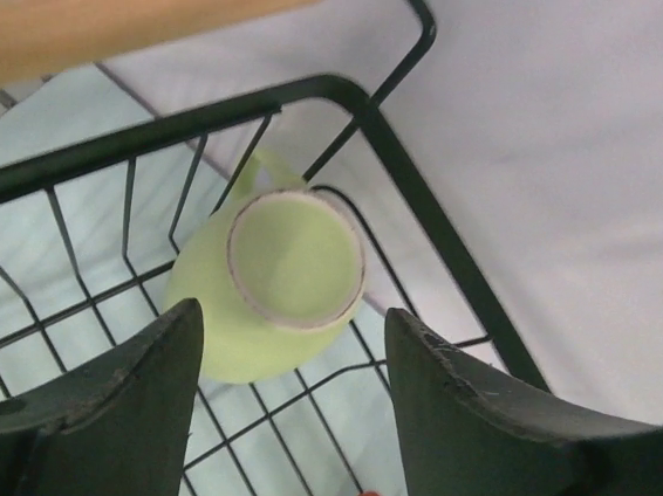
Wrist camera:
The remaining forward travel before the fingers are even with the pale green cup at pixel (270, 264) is 2.9 cm.
